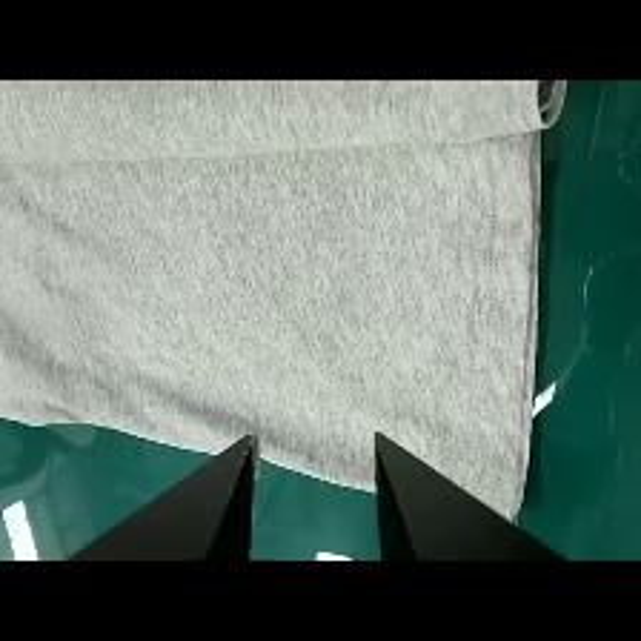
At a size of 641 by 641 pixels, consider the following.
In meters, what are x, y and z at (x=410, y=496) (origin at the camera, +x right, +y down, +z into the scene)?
(0.026, 0.028, 0.129)

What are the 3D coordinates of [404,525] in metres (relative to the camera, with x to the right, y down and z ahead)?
(0.024, 0.032, 0.126)

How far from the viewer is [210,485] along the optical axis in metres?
0.135

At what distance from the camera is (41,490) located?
0.418 m

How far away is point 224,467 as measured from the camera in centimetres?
14.4

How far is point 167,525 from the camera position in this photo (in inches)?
4.57

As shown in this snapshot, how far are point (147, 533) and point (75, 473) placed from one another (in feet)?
1.001

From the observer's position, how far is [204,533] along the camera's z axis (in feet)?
0.388

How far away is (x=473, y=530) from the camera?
11.1cm

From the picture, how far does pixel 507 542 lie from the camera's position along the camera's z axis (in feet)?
0.352

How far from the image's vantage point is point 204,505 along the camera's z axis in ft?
0.411

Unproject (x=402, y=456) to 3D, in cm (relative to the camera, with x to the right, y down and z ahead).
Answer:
(2.8, 2.3, 14.8)

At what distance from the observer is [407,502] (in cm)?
12.8
